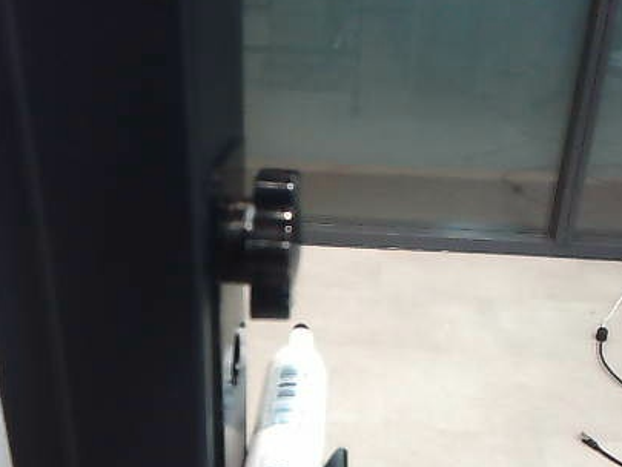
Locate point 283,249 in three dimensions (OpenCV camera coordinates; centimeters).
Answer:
(-0.4, 0.2, 9.4)

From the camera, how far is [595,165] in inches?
81.93

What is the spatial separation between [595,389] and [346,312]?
2.057 ft

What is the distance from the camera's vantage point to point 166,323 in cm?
8.8

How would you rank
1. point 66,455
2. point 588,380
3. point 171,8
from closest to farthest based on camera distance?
1. point 171,8
2. point 66,455
3. point 588,380

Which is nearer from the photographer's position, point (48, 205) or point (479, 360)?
point (48, 205)

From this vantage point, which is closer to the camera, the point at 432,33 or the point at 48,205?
the point at 48,205

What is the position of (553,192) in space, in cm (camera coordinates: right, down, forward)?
(72.3, -12.0, 211.1)

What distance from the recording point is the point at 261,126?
2.062 m

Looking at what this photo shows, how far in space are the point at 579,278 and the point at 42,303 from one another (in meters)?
2.162

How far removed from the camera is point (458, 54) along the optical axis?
6.416ft

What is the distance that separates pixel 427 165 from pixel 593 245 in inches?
22.80

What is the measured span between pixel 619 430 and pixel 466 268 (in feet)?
2.549

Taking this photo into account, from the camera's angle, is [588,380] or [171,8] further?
[588,380]

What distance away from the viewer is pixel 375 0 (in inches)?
75.01

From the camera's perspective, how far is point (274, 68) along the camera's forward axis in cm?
199.1

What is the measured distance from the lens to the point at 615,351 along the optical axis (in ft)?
5.632

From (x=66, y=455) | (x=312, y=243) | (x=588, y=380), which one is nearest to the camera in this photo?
(x=66, y=455)

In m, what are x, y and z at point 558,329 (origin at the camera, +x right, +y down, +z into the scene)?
(0.637, 0.248, 1.806)

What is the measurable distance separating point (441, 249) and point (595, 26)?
29.49 inches

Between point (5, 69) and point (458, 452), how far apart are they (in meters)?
1.383

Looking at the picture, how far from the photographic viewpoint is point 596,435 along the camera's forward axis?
1.412 m

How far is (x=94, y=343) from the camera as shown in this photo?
0.298 feet
